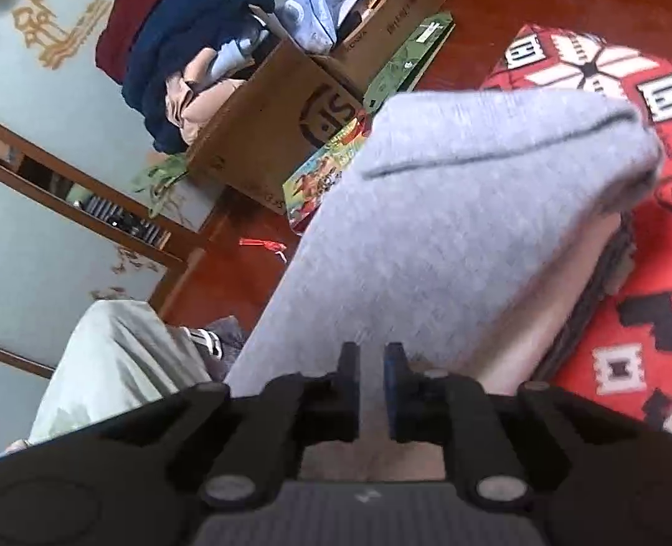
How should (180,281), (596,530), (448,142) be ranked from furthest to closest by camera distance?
(180,281) > (448,142) > (596,530)

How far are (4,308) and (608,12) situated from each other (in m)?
2.22

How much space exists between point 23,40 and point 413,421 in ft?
5.45

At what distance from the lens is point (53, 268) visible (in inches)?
60.20

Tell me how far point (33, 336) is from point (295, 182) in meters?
1.31

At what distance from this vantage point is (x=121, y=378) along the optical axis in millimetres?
728

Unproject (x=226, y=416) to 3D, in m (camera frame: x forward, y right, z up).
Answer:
(0.082, -0.020, -0.026)

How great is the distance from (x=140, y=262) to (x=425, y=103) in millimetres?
1648

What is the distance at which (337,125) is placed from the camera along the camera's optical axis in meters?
1.22

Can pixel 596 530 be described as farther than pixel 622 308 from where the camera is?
No

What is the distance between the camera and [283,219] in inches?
52.83

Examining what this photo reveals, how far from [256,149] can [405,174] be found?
97.6 centimetres

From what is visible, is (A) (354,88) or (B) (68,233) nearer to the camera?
(A) (354,88)

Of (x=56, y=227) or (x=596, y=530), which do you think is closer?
(x=596, y=530)

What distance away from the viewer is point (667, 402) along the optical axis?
0.643 feet

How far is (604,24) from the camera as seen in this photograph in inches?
34.83

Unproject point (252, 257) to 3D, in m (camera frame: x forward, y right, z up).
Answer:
(1.442, -0.260, 0.048)

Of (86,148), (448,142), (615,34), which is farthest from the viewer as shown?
(86,148)

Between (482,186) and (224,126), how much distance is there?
0.96 m

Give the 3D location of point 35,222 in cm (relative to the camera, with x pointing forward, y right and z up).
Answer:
(141.0, -107.2, 15.9)

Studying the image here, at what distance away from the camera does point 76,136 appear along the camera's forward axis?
54.11 inches

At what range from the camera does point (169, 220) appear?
1551 millimetres

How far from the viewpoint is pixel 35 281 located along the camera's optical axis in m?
1.51
